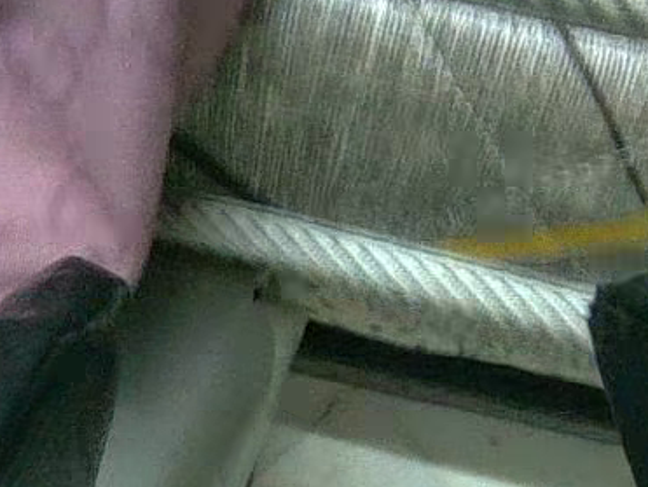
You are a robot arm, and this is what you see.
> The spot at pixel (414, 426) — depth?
49.4 cm
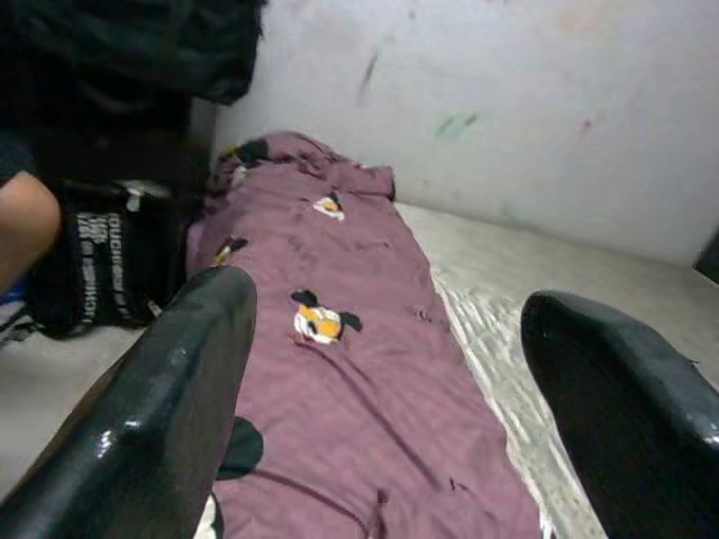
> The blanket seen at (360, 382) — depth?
64.2 cm
